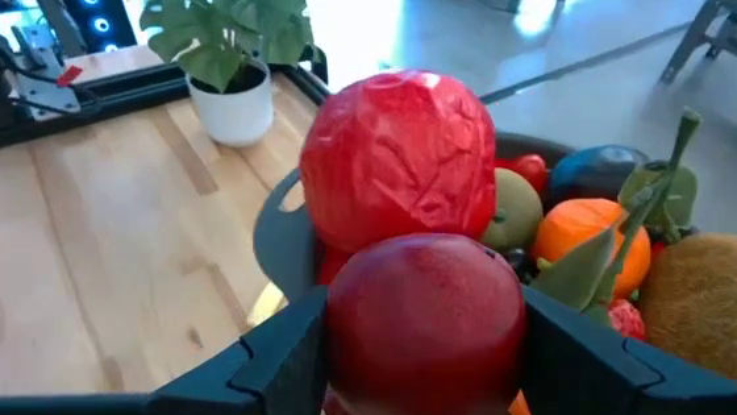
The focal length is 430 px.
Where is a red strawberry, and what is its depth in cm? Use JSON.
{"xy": [624, 315], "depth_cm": 14.6}
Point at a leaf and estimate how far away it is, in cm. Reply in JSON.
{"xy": [209, 61], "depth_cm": 40.7}
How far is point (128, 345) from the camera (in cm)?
36.8
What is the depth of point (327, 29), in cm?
274.7
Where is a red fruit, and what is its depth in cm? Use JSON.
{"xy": [425, 322], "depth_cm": 7.8}
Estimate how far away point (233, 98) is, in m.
0.483
